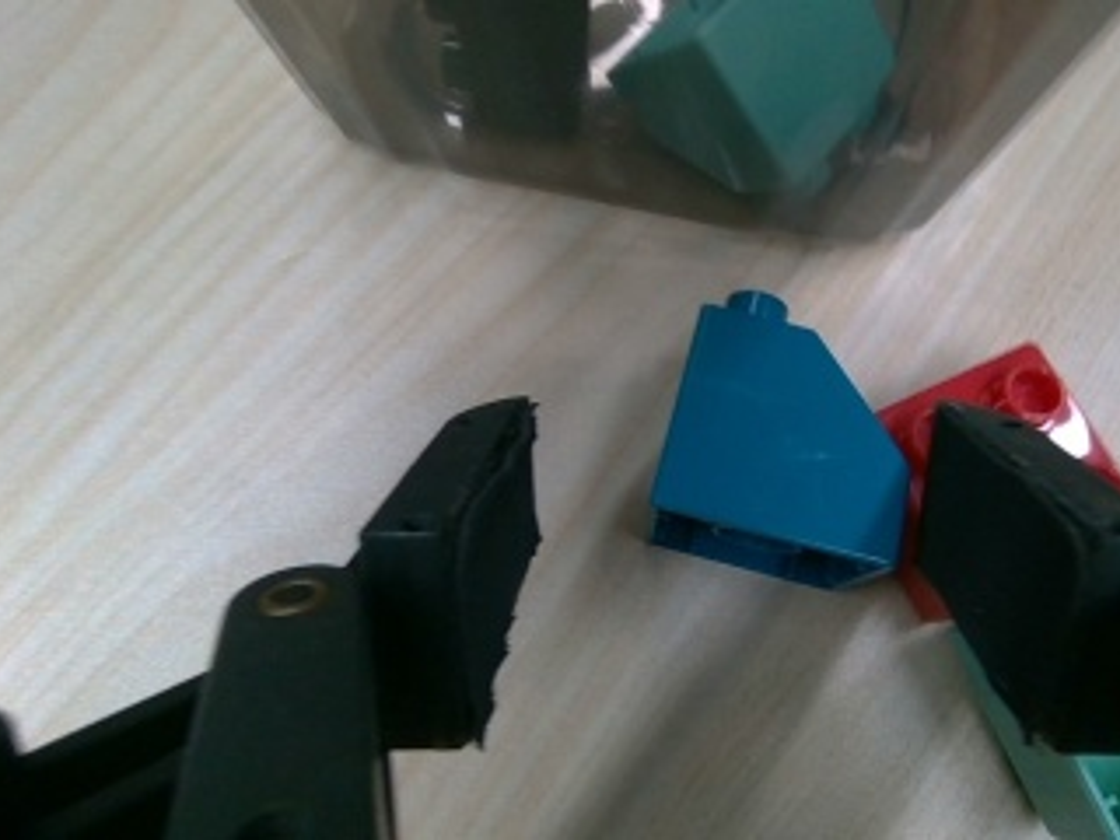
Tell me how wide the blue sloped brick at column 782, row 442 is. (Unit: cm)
3.1
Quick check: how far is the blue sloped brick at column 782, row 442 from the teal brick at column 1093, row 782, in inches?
2.1
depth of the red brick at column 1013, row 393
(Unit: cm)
10.1
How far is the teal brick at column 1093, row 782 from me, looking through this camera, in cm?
8.7
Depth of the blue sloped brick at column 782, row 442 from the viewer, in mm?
98
